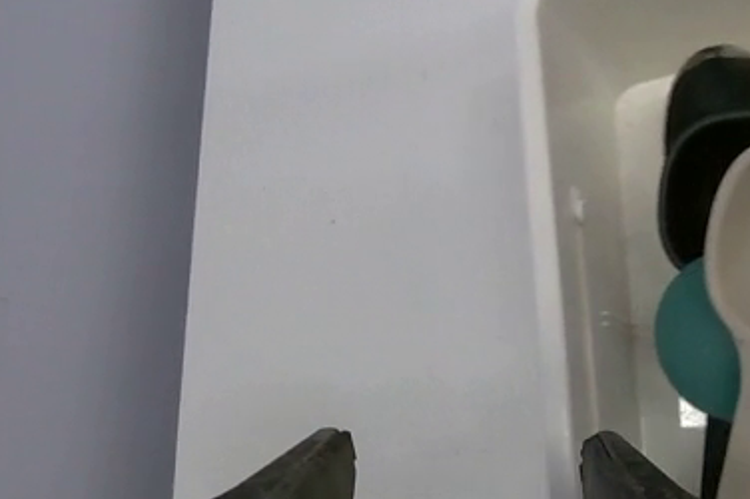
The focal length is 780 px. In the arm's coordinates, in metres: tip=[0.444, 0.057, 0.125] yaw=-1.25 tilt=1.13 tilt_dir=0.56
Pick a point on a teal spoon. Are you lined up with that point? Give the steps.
Teal spoon: at (697, 354)
Where the gripper would land if it went straight down: (564, 455)
Offset right in the image ≈ 0.033 m
Offset up in the image ≈ 0.025 m
Image right, in the arm's axes = (cos(yaw), sin(yaw)) = (cos(-1.25), sin(-1.25)) = (0.315, -0.949)
Image up, in the arm's axes = (-sin(yaw), cos(yaw)) = (0.949, 0.315)
Move = offset right * image right + offset up * image up = 0.033 * (0.315, -0.949) + 0.025 * (0.949, 0.315) = (0.034, -0.023) m
Target = tip + move = (0.444, 0.057) + (0.034, -0.023) = (0.478, 0.034) m
Distance to move = sqrt(0.034^2 + (-0.023)^2) = 0.041 m
Lined up (within 0.02 m)? 0.041 >= 0.02, so no
